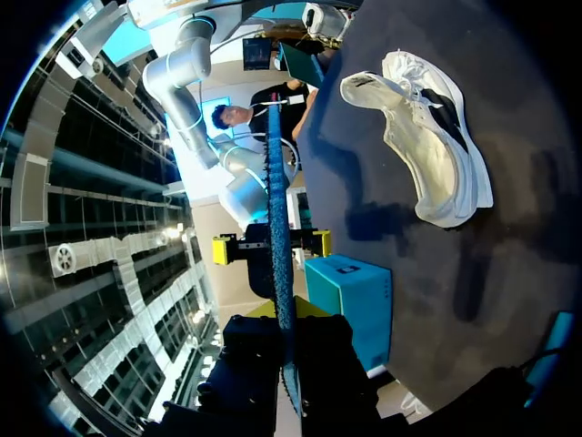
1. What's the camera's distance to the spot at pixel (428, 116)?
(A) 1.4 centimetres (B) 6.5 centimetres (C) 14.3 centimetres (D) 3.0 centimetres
C
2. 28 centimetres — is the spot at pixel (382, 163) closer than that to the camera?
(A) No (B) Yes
A
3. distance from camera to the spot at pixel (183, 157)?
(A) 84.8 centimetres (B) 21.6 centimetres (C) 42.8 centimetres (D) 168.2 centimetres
D
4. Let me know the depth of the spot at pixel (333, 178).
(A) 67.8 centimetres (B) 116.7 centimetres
A
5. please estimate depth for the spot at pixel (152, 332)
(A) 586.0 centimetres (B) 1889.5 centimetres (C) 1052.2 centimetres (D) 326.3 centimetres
D
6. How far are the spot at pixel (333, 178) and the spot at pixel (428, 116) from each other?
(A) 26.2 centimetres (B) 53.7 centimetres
B
